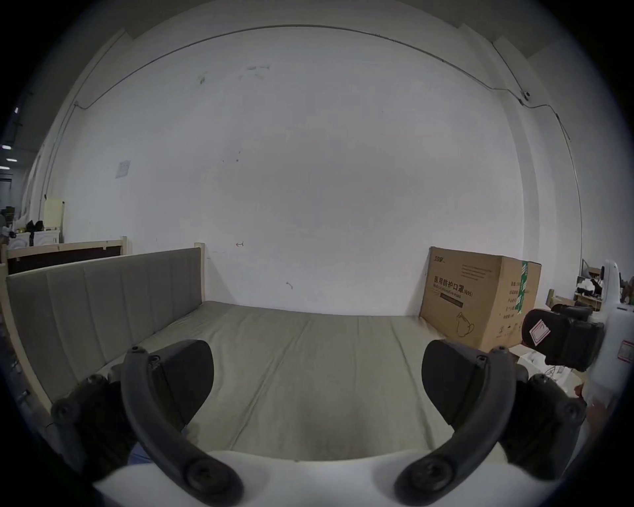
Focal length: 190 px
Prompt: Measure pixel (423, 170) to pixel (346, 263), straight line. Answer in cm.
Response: 87.3 centimetres

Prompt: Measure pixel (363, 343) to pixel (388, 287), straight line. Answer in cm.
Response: 49.0 centimetres

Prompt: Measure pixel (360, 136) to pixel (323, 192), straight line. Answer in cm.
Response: 48.8 centimetres

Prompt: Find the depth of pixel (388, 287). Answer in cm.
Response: 117.3 centimetres

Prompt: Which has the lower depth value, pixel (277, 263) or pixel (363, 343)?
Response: pixel (363, 343)

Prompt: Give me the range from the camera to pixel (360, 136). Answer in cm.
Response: 107.7 centimetres

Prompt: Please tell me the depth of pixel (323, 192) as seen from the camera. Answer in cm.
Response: 110.4 centimetres

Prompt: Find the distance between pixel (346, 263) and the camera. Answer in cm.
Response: 114.9 centimetres

